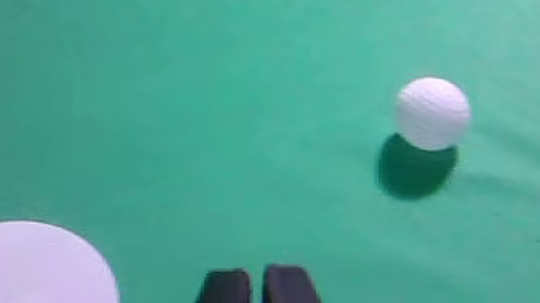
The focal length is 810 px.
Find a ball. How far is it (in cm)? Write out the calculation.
Position in the image: (433, 112)
Opposite edges: (397, 114), (470, 114)
Size in pixels = 470 - 397 = 73 px
True size: about 3.8 cm
Distance from the camera = focal length * true size / size in pixels = 810 * 3.8 / 73 = 42.2 cm
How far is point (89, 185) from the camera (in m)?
0.474
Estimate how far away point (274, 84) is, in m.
0.510
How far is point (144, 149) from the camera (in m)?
0.488
